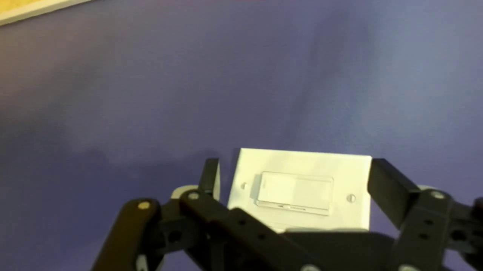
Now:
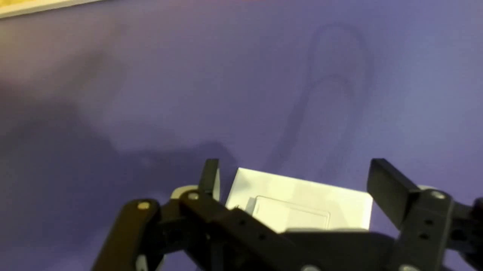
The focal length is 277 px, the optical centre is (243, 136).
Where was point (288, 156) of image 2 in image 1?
[289, 131]
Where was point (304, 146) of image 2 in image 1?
[304, 120]
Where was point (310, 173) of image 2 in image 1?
[312, 144]
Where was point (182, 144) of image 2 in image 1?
[183, 132]
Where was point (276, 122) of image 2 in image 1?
[273, 100]
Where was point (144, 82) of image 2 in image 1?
[138, 77]
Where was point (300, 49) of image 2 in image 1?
[290, 27]
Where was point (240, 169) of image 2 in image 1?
[242, 150]
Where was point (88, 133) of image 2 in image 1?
[88, 132]
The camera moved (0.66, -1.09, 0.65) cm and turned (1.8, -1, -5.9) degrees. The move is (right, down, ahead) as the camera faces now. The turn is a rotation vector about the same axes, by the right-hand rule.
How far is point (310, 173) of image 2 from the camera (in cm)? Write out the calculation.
Same point in image 1: (312, 144)
Lens distortion: small
With the camera's turn undone = (312, 144) rotated by (-1.8, 1, 5.9) degrees = (316, 160)
Disparity in y = 160 - 173 = -13 px
Pixels from centre = 160 - 136 = 24 px
Depth = (focal length * move down - pixels from centre * move ahead) / disparity = (277 * (-1.09) - 24 * 0.65) / (-13) = (-301.93 - 15.6) / (-13) = -317.53 / (-13) = 24.4 cm
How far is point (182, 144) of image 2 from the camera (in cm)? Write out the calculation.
Same point in image 1: (183, 132)
Lens distortion: small
With the camera's turn undone = (183, 132) rotated by (-1.8, 1, 5.9) degrees = (188, 135)
Disparity in y = 135 - 144 = -9 px, too small to triangulate
Estimated depth ~ 32.0 cm
